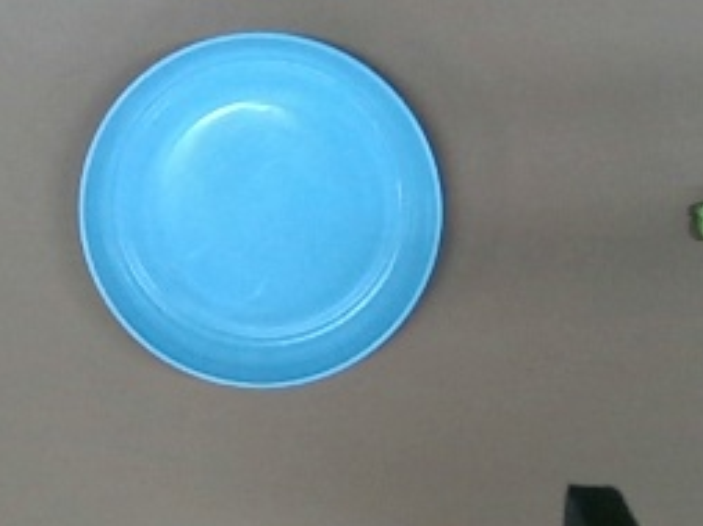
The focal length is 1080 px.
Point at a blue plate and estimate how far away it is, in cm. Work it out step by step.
Location: (258, 206)
Edges: (81, 210), (441, 210)
Size in pixels = 441 - 81 = 360 px
Physical size: about 19.9 cm
Depth = focal length * physical size / size in pixels = 1080 * 19.9 / 360 = 59.7 cm
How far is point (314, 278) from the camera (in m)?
0.616
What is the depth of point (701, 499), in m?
0.641
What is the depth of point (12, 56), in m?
0.602
